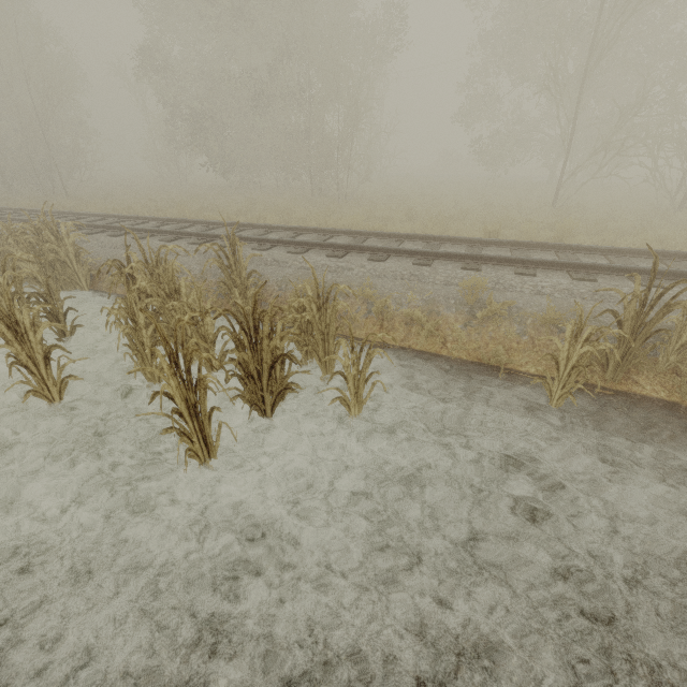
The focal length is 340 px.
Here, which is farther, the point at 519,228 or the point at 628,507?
the point at 519,228

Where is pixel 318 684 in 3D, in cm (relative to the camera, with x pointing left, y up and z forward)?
(16, -223, 224)

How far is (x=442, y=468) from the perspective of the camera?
3.73 meters

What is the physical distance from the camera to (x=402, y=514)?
3.26 m

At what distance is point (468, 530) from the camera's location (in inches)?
123

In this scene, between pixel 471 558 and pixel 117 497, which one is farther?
pixel 117 497

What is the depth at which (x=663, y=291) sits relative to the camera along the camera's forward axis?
13.0 feet

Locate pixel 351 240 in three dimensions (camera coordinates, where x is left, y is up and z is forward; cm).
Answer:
(-21, 270, 903)

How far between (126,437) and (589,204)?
19.6 m

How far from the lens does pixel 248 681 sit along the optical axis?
2.26 m

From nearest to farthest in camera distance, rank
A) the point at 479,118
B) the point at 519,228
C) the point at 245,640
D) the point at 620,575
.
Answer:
the point at 245,640
the point at 620,575
the point at 519,228
the point at 479,118

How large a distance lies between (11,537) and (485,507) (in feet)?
14.5

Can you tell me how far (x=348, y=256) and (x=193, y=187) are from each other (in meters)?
23.4

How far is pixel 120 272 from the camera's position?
522 cm

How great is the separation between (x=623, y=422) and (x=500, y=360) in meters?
1.57

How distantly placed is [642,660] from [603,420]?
8.32 feet

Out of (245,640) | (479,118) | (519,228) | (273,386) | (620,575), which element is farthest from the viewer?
(479,118)

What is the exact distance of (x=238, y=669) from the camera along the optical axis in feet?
7.60

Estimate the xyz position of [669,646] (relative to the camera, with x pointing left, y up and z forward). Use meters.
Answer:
(-2.26, -2.10, 2.38)

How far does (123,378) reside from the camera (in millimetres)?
5336

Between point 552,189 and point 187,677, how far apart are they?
2566 cm

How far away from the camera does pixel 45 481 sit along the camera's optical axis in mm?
3676
